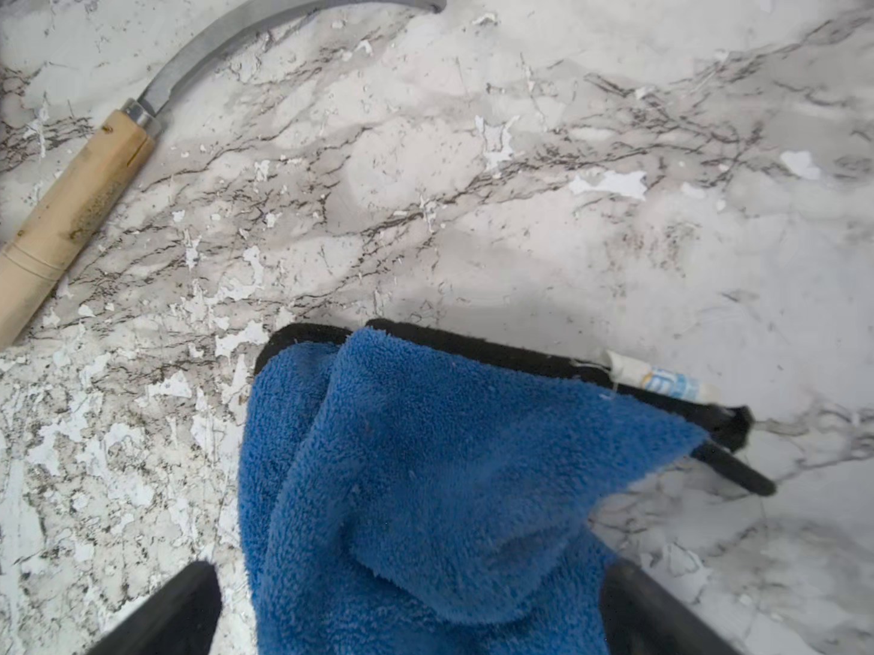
If a sensor reports each object's distance from the lens in meters, which reading would be lower, the blade near column 205, row 48 or the blue rag near column 429, row 468?
1. the blade 2. the blue rag

2

If the gripper drifted off the blue rag near column 429, row 468 and ended up over the blade near column 205, row 48, which way did it drift, right or left?
1. left 2. right

1

If something is placed just right of the blue rag near column 429, row 468 in the picture, is it on the side of the blue rag near column 429, row 468 that faces the blade near column 205, row 48?
1. no 2. yes

1

Does reaching the blue rag near column 429, row 468 with the camera take a longer move than reaching the blade near column 205, row 48?
1. yes 2. no

2

